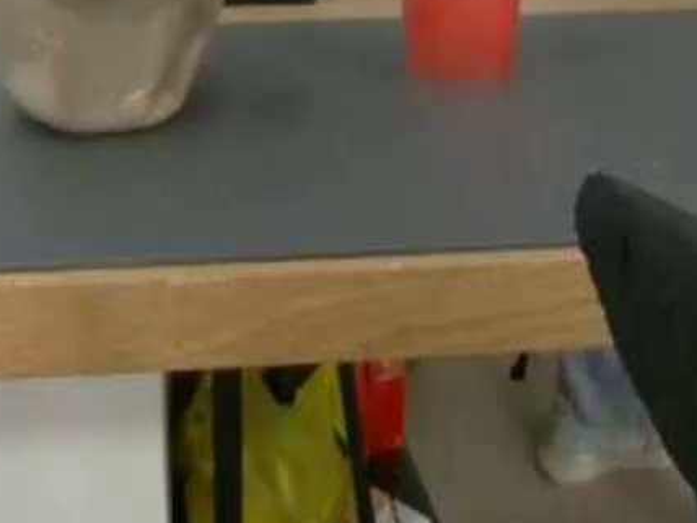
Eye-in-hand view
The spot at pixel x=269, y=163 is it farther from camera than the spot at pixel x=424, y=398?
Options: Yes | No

No

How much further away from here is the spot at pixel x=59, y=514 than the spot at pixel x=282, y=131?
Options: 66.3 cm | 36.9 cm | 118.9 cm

66.3 cm

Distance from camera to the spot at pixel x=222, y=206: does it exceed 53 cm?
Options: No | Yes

No

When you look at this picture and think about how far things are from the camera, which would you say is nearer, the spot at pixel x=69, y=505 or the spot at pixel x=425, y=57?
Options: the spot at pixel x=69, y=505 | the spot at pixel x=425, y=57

the spot at pixel x=425, y=57

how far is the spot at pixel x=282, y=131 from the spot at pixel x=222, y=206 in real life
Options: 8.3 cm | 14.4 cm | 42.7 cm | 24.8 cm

8.3 cm

